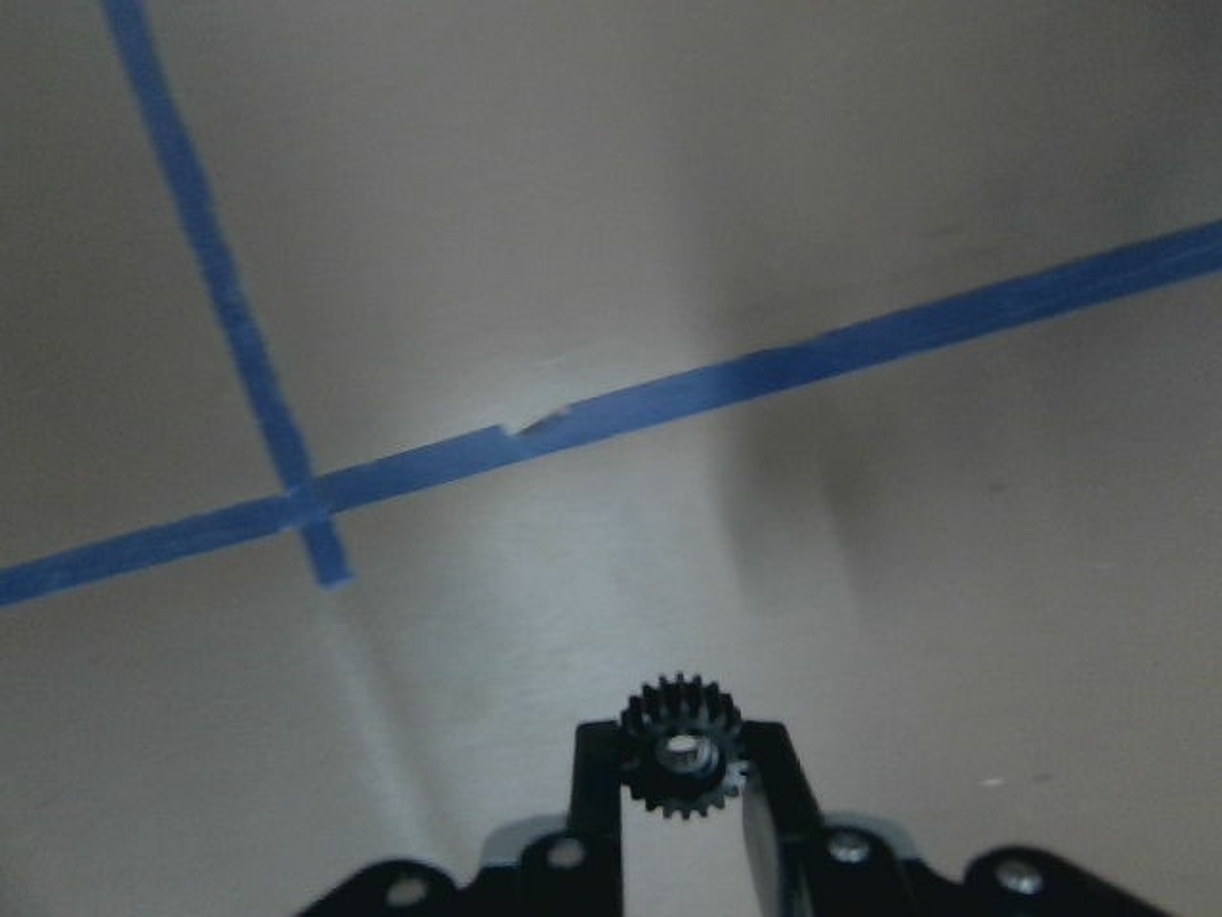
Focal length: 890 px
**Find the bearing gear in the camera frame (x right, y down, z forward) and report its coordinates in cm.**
(1.1, 4.4, 14.7)

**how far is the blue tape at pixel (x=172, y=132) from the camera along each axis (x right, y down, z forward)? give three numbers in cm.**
(-10.3, -7.7, 20.6)

